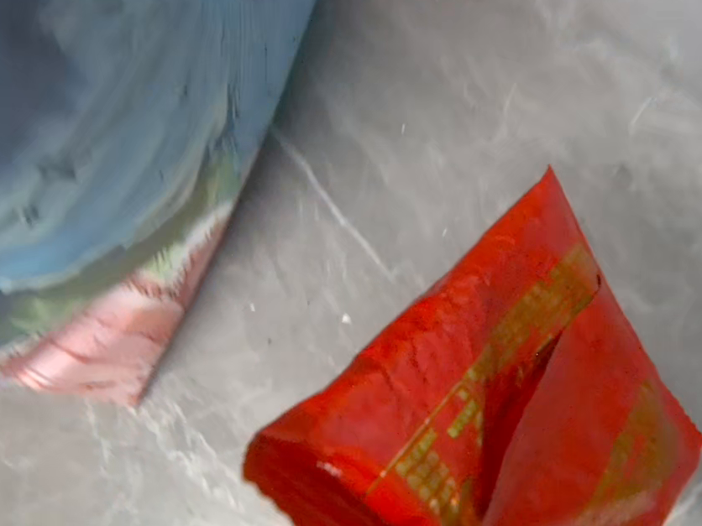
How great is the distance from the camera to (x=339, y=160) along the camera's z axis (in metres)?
0.22

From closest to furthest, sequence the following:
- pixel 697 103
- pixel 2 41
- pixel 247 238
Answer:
pixel 2 41, pixel 697 103, pixel 247 238

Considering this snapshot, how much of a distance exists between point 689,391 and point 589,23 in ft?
0.43

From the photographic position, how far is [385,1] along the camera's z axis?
230mm

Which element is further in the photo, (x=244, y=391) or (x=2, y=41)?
(x=244, y=391)

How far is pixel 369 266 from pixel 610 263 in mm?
87

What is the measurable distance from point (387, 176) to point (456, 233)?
34mm

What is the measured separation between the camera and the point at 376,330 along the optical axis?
0.678 ft

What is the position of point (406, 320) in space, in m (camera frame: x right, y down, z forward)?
(0.010, 0.009, 0.093)

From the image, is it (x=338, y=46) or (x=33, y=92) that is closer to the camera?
(x=33, y=92)

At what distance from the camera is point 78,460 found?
23.5cm

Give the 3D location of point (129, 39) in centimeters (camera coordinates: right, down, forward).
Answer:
(-4.4, -4.3, 13.5)

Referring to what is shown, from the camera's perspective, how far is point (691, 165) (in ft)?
0.59

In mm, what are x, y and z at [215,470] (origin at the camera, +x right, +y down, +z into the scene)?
(-46, 71, 216)

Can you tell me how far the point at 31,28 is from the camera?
117 mm

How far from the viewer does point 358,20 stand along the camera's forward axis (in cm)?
23.2

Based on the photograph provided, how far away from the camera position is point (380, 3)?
0.757 feet

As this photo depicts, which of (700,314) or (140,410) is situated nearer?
(700,314)

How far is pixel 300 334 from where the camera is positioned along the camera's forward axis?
0.22 meters

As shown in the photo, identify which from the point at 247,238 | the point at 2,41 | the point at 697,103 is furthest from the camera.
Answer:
the point at 247,238

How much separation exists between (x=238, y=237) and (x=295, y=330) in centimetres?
4.1

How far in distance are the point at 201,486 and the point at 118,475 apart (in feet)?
0.11

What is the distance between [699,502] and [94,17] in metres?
0.20
